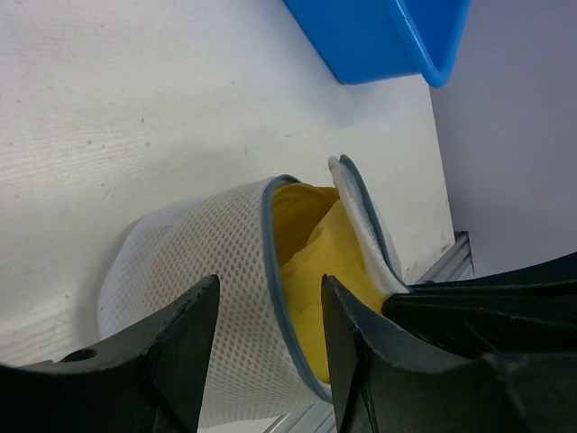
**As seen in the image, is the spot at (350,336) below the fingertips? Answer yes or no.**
yes

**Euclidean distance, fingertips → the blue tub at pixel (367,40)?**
approximately 12.6 in

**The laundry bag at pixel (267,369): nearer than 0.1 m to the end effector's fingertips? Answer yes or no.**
yes

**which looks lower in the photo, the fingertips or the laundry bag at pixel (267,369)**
the laundry bag at pixel (267,369)

